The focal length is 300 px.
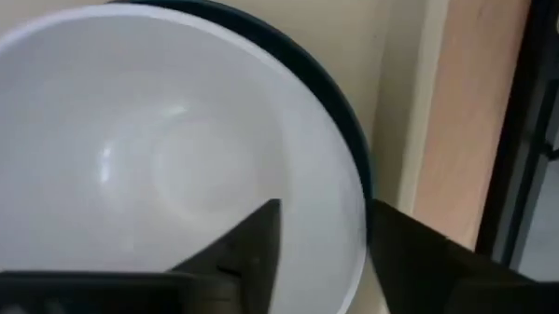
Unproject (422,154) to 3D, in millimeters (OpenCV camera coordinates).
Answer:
(75, -1, 156)

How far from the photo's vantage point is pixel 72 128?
129 millimetres

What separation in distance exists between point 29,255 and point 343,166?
134 millimetres

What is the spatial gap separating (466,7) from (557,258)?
159 mm

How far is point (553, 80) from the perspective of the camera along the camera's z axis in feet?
0.481

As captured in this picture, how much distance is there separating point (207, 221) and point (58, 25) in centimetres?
10.5

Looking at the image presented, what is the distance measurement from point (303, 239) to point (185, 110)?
8.2cm

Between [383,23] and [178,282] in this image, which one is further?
[383,23]

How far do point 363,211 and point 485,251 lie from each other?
0.133 meters

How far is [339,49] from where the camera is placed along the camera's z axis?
0.159 metres

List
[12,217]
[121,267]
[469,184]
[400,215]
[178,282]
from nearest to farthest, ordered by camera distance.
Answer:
[178,282] → [400,215] → [12,217] → [121,267] → [469,184]

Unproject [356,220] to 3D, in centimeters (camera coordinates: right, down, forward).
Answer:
(2.8, 2.3, 10.9)

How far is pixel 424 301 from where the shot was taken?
64 mm

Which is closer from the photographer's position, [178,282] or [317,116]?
[178,282]

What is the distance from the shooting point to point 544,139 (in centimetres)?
15.8

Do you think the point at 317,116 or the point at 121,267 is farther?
the point at 121,267

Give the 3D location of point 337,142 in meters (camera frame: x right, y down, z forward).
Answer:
(0.020, -0.005, 0.102)

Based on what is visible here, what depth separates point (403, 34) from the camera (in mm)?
148

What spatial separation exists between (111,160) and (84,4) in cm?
8.5

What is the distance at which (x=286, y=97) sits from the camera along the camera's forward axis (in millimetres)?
105

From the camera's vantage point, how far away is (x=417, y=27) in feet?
0.466

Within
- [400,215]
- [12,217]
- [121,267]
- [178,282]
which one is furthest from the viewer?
[121,267]

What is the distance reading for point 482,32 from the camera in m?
0.153
